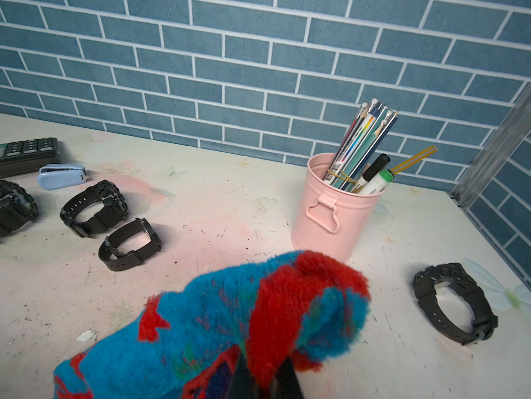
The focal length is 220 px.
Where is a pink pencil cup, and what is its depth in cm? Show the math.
Pixel: (334, 212)
Endpoints: (302, 197), (368, 216)
Span in pixels = √((368 - 302)² + (216 - 197)²) = 69 px
True span ≈ 8.2 cm
Depth = focal length × true span / span in pixels = 220 × 8.2 / 69 = 26.1 cm
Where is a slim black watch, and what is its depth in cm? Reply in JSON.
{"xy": [130, 259], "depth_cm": 26.7}
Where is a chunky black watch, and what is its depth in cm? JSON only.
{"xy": [449, 275], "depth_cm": 27.0}
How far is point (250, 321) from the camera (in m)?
0.081
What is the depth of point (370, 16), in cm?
38.6
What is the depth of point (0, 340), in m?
0.205
